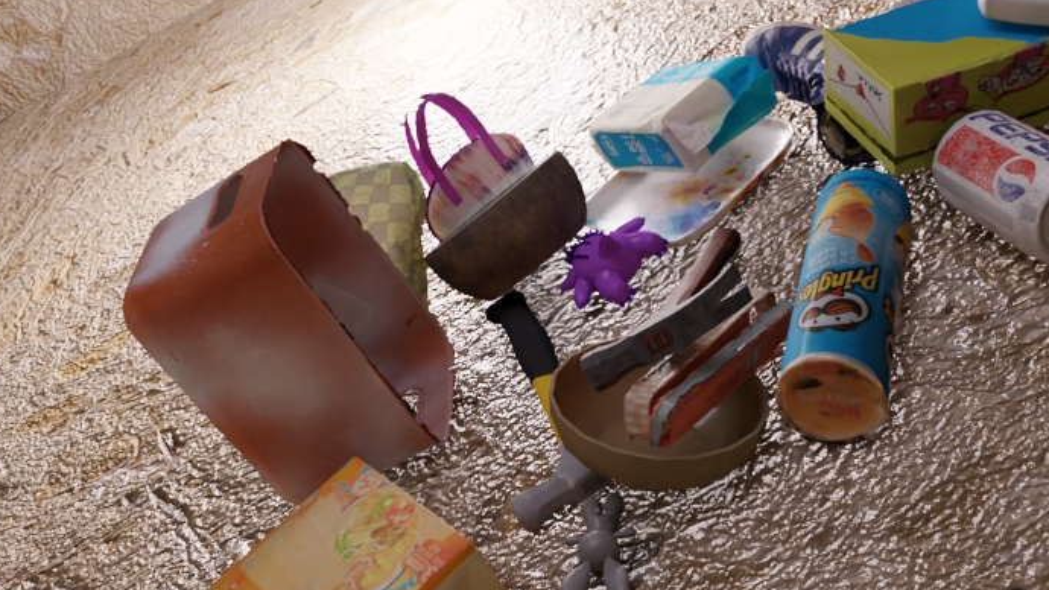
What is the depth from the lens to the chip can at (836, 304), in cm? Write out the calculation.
Edges: (862, 168), (827, 441)
Real size parallel to the image plane ≈ 19.4 cm
Size in pixels = √((862 − 827)² + (441 − 168)²) = 275 px
Focal length ≈ 1400 px
Depth = focal length × real size ÷ size in pixels = 1400 × 19.4 ÷ 275 = 98.8 cm
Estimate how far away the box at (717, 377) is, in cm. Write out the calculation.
Edges: (629, 434), (791, 303)
Real size parallel to the image plane ≈ 14.3 cm
Size in pixels = √((791 − 629)² + (434 − 303)²) = 208 px
Depth = focal length × real size ÷ size in pixels = 1400 × 14.3 ÷ 208 = 96.2 cm
